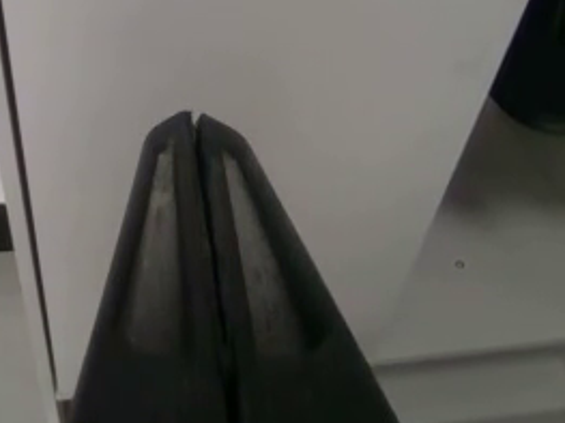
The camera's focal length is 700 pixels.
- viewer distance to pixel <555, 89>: 45.8 centimeters
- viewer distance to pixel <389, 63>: 33.1 centimeters
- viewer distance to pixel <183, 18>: 27.7 centimeters
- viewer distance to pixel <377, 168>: 38.2 centimeters
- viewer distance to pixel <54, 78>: 27.6 centimeters
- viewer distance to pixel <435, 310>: 60.0 centimeters
